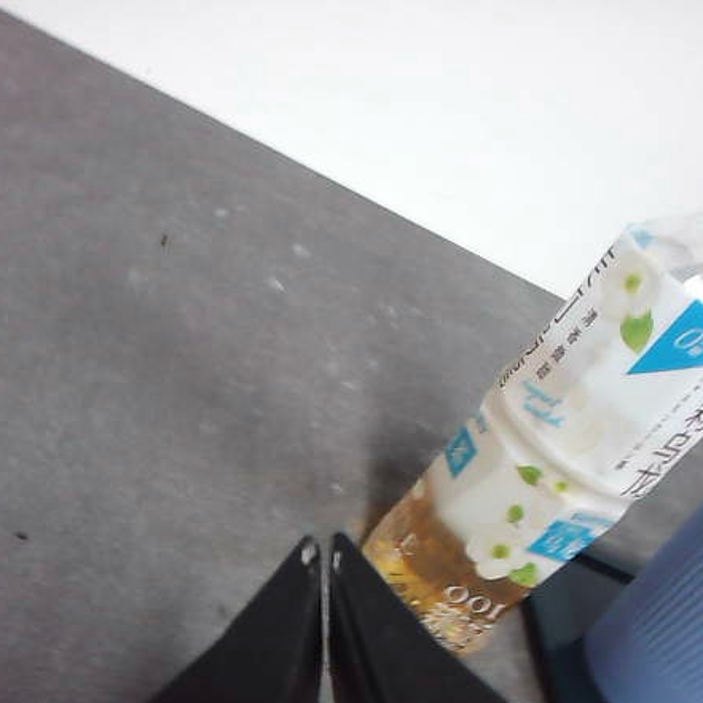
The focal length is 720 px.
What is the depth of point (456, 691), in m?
0.075
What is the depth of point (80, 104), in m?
0.532
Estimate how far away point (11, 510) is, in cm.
24.7
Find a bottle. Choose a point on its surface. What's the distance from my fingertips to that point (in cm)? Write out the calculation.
Where the fingertips would meet: pixel (331, 557), depth ~ 12.3 cm
Bottle: pixel (673, 325), depth ~ 21.2 cm
Ahead = object depth - fingertip depth = 21.2 - 12.3 = 8.9 cm
Right of the fingertips ~ 10.0 cm
Down from the fingertips ~ -4.6 cm
Total distance = sqrt(ahead**2 + right**2 + down**2) = sqrt(8.9**2 + 10.0**2 + (-4.6)**2) = 14.2 cm
